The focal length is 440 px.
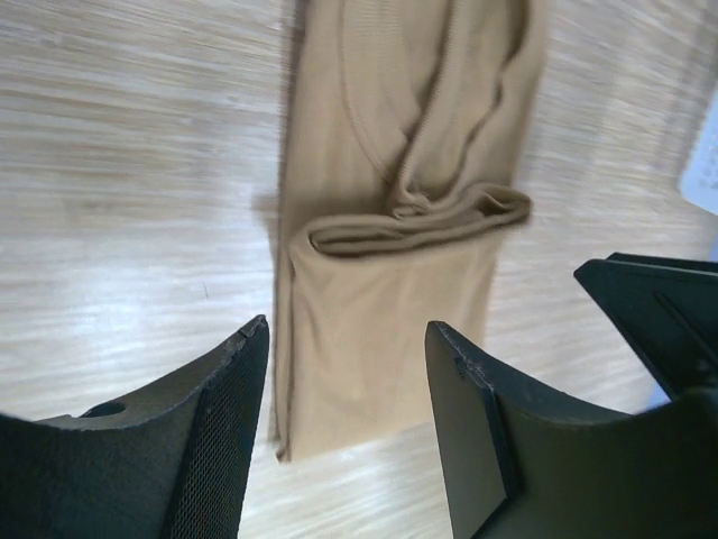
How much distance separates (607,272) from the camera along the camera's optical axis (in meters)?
0.21

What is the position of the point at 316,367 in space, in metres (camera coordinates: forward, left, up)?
(0.272, 0.027, -0.059)

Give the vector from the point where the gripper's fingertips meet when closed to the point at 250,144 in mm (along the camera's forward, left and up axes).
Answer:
(59, 48, 79)

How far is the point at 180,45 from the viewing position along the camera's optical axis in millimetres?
179

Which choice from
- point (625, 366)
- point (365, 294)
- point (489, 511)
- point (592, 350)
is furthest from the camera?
point (625, 366)

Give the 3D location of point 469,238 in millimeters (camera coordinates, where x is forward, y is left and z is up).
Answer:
(278, -69, 21)

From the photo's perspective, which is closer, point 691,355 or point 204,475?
point 204,475

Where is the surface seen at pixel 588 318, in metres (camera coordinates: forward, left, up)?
(0.441, -0.230, -0.047)

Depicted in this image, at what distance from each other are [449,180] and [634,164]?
0.728 feet

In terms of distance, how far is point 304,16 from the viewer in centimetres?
20.1

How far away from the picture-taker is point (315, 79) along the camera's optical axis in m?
0.21

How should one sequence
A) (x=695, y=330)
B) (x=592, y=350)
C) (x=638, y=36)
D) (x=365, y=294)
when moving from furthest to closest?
(x=592, y=350) > (x=638, y=36) > (x=365, y=294) > (x=695, y=330)

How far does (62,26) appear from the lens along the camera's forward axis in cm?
15.8

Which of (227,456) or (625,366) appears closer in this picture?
(227,456)

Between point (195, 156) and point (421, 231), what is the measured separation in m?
0.13

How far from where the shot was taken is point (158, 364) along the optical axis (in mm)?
221

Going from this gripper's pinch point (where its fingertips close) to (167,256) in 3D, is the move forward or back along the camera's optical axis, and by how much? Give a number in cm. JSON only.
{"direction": "forward", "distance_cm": 5.7}

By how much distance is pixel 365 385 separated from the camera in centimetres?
28.3

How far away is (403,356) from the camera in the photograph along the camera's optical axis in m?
0.29

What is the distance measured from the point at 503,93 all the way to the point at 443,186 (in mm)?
71

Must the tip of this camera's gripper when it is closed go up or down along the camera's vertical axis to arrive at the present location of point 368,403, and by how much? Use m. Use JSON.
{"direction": "down", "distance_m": 0.067}

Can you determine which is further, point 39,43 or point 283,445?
point 283,445

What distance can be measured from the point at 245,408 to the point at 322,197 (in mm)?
146

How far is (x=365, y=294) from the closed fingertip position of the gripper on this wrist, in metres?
0.12

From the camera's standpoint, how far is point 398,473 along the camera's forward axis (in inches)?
14.22

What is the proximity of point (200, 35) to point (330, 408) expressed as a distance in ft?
0.69

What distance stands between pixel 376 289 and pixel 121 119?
157 millimetres
